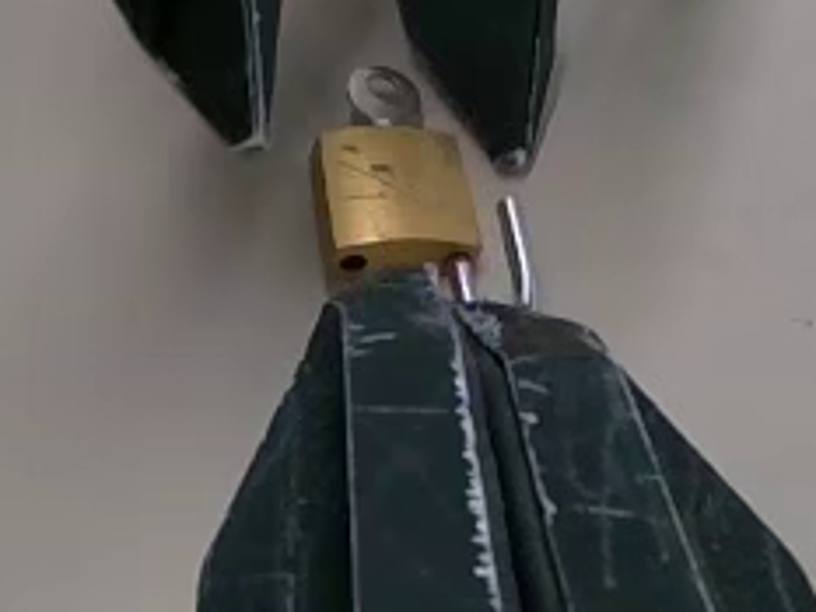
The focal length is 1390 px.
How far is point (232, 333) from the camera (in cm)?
19.6
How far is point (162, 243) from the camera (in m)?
0.204
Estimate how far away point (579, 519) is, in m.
0.067
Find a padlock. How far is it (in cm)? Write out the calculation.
Location: (397, 201)
Edge pixels: (313, 183), (474, 183)
Apparent size = 474 - 313 = 161 px
Actual size: about 2.4 cm
Depth = focal length * actual size / apparent size = 1390 * 2.4 / 161 = 20.7 cm
